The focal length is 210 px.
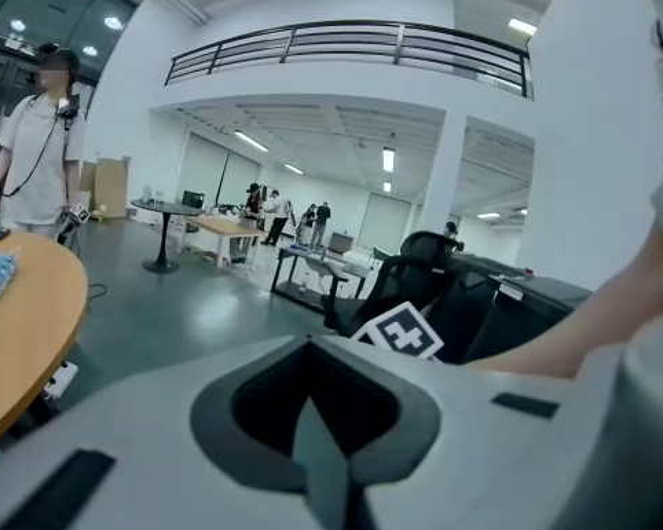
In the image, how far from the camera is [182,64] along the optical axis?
2.091 meters

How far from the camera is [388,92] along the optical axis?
159.0 cm

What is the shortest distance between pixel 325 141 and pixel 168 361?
13.202ft

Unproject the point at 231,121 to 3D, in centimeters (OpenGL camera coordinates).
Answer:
(-201.6, 289.0, -331.6)

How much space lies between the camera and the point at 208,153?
412.6cm

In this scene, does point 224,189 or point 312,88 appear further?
point 224,189

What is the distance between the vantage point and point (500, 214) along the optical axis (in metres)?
3.824

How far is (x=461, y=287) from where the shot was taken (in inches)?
43.94

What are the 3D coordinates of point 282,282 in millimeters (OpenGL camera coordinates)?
(-642, -245, -2710)

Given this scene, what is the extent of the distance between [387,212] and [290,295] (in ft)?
10.774

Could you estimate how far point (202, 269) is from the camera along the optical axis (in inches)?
92.30

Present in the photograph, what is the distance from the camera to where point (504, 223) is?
4.048m

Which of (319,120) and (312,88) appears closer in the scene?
(312,88)

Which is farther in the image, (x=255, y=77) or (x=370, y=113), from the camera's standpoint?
(x=370, y=113)

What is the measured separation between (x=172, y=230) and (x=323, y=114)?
347.7 centimetres

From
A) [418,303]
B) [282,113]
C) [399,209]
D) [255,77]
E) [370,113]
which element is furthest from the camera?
[399,209]

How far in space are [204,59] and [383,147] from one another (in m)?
3.479

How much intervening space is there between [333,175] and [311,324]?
3.569 meters

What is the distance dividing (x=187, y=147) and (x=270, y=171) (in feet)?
6.951

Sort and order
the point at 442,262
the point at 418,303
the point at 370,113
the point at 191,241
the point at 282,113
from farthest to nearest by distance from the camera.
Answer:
the point at 191,241
the point at 282,113
the point at 370,113
the point at 418,303
the point at 442,262

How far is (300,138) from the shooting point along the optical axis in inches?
142.64

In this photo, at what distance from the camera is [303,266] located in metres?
3.181

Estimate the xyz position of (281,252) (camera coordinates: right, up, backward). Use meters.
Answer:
(-0.574, 0.136, -2.326)
